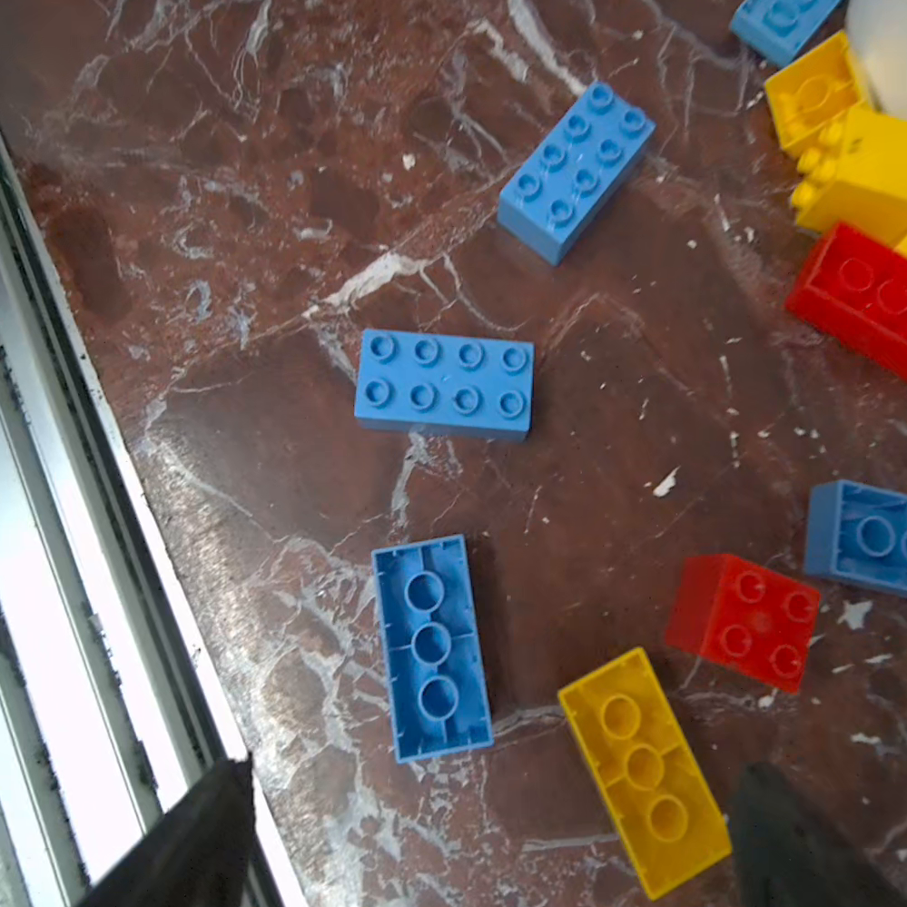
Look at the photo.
### To get to the upturned yellow lego at (641,771), must the upturned blue lego at (431,647) move right or left in the picture?
Right.

### From this view, does the upturned yellow lego at (641,771) appear wider than 1.7 centimeters?
Yes.

